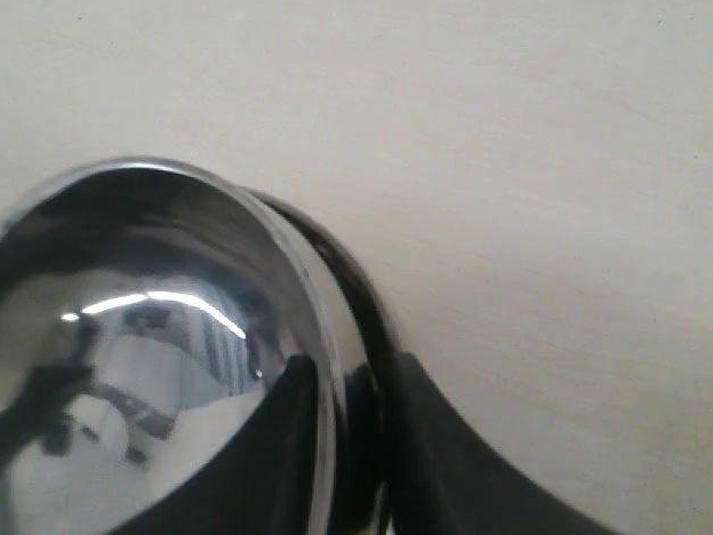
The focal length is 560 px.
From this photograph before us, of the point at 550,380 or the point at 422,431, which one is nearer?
the point at 422,431

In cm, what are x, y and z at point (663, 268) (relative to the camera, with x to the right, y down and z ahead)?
(10.5, 0.0, 19.5)

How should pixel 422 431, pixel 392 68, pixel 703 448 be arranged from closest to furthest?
pixel 422 431, pixel 703 448, pixel 392 68

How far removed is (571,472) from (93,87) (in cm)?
26.0

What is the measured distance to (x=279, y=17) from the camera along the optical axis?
251 millimetres

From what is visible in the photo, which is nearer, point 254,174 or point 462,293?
point 462,293

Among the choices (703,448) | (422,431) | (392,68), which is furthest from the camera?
(392,68)

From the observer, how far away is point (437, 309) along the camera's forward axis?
0.212 meters

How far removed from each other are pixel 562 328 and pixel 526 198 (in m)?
0.049

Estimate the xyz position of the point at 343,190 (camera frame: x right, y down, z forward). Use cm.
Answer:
(-0.5, -3.2, 22.9)

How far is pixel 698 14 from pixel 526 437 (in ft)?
0.548

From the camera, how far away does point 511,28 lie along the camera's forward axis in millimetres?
224

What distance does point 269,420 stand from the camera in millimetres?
89

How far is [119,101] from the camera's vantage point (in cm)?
26.1

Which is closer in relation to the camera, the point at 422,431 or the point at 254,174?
the point at 422,431

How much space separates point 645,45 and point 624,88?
1.9cm

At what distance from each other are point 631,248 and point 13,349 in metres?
0.199

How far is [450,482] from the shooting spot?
0.073 meters

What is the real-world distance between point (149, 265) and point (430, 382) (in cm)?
9.3

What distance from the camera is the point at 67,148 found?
26.2cm

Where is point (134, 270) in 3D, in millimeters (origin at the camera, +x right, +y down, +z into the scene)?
(-63, 1, 160)

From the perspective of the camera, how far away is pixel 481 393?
20.3 centimetres

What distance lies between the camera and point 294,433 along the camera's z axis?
8.5 centimetres
